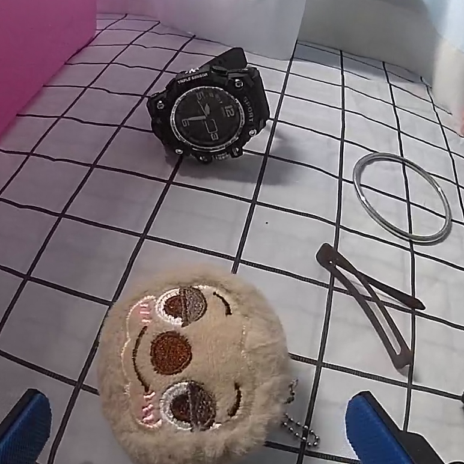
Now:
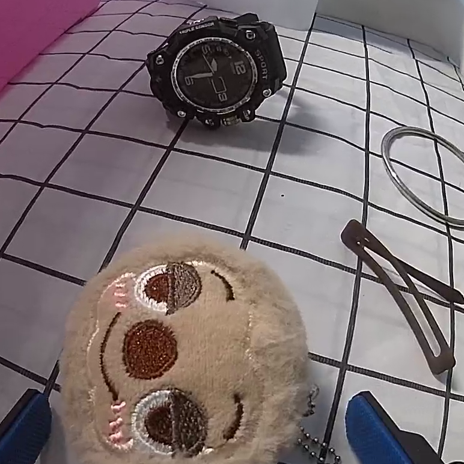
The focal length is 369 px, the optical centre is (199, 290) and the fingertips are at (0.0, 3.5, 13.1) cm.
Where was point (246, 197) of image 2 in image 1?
[235, 225]
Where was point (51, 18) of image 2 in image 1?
[53, 52]
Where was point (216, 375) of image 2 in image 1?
[221, 369]
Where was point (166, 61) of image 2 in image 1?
[165, 106]
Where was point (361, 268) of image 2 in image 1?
[333, 283]
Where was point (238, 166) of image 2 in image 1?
[228, 197]
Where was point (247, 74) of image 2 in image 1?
[236, 117]
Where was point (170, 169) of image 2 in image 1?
[171, 201]
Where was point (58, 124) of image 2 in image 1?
[67, 157]
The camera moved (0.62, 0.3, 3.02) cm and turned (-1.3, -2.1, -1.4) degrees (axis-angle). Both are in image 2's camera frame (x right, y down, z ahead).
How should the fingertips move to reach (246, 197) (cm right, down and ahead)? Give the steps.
Same point in image 1: (235, 225)
Lens distortion: too large to triangulate
Depth by eye ≈ 15.3 cm
Right of the camera = (x − centre x) × depth ÷ focal length = (246 − 199) × 15.3 ÷ 369 = 1.9 cm
Down from the camera = (y − centre y) × depth ÷ focal length = (197 − 290) × 15.3 ÷ 369 = -3.9 cm
Offset = (right, down, depth) − fingertips = (1.9, -3.9, 15.3) − (0.0, 3.5, 13.1) = (1.9, -7.4, 2.2) cm
Between the fingers? no
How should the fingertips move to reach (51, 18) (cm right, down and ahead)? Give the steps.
Same point in image 1: (53, 52)
Lens distortion: too large to triangulate
Depth by eye ≈ 20.0 cm
Right of the camera ≈ -10.9 cm
Down from the camera ≈ -19.9 cm
Offset = (right, down, depth) − fingertips = (-10.9, -19.9, 20.0) − (0.0, 3.5, 13.1) = (-10.9, -23.4, 6.9) cm
Between the fingers? no
